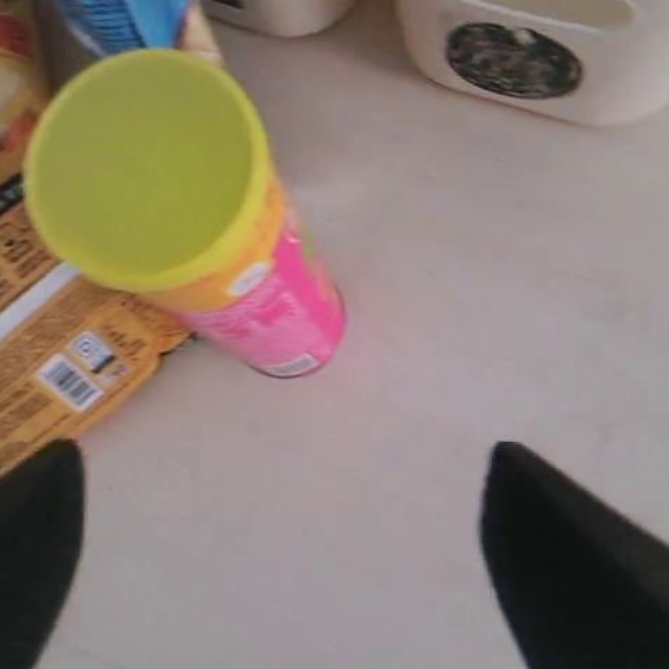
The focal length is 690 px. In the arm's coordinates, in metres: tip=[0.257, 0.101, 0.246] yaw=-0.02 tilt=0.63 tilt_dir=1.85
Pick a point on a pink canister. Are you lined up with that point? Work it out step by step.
Pink canister: pixel (209, 237)
Spot straight below the gripper: (378, 483)
Gap right in the picture ≈ -0.032 m
Gap up in the picture ≈ 0.066 m
Picture right, in the arm's axes = (cos(yaw), sin(yaw)) = (cos(-0.02), sin(-0.02)) = (1.000, -0.020)
Picture up, in the arm's axes = (-sin(yaw), cos(yaw)) = (0.020, 1.000)
Move = gap right × picture right + gap up × picture up = -0.032 × (1.000, -0.020) + 0.066 × (0.020, 1.000) = (-0.031, 0.067) m
Target = tip + move = (0.257, 0.101) + (-0.031, 0.067) = (0.226, 0.168) m
Distance to move = √((-0.031)² + 0.067²) = 0.074 m
Lined up (within 0.02 m)? 0.074 ≥ 0.02, so no
